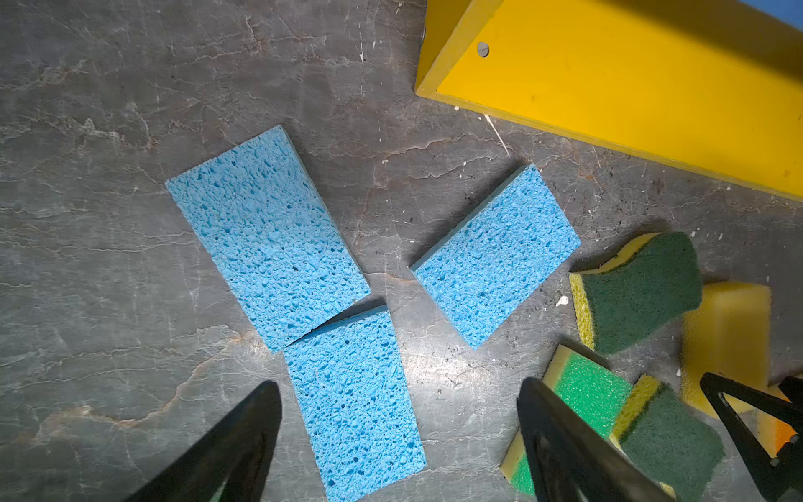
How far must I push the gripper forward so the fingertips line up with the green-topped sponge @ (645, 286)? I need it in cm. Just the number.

12.9

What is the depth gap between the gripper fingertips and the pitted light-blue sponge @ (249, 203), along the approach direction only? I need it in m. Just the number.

0.105

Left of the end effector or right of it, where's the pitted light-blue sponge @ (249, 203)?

left

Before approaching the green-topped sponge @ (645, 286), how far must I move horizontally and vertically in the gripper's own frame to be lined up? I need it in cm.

right by 20.4 and down by 5.0

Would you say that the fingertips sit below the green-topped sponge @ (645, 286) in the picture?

yes

